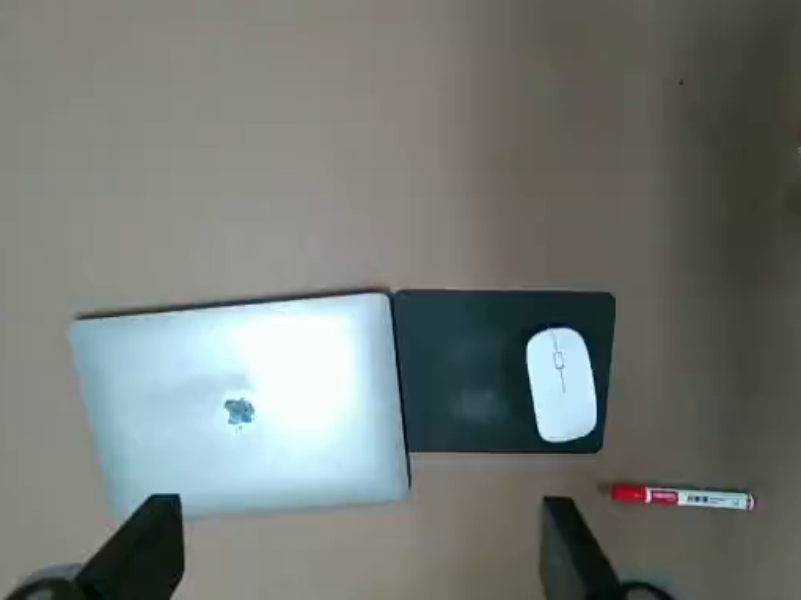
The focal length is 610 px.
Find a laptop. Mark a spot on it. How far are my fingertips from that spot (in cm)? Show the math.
Where the fingertips would meet: pixel (366, 504), depth ≈ 15.6 cm
Laptop: pixel (250, 407), depth ≈ 58.9 cm
Forward = object depth - fingertip depth = 58.9 - 15.6 = 43.3 cm
Right of the fingertips ≈ -13.5 cm
Down from the fingertips ≈ 4.6 cm
Straight-line distance = √(forward² + right² + down²) = √(43.3² + (-13.5)² + 4.6²) = 45.6 cm
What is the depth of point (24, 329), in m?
0.582
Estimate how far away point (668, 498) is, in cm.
60.0
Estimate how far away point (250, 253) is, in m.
0.564
